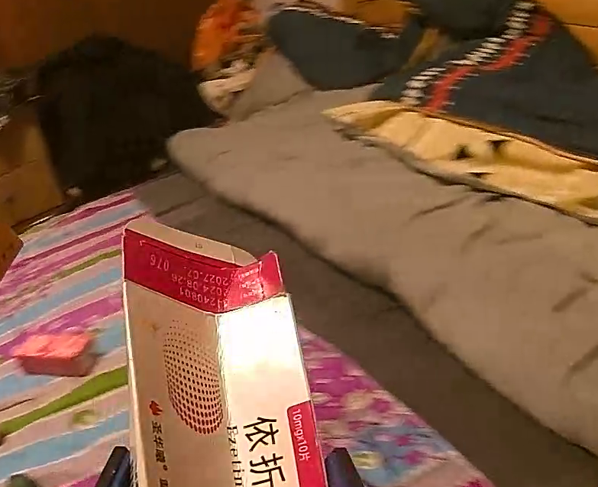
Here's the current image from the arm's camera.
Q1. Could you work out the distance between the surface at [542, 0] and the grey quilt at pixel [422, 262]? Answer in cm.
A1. roughly 90.2 centimetres

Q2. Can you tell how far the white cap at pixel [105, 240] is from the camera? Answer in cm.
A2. no white cap visible

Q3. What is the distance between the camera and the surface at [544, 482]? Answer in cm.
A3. roughly 35.6 centimetres

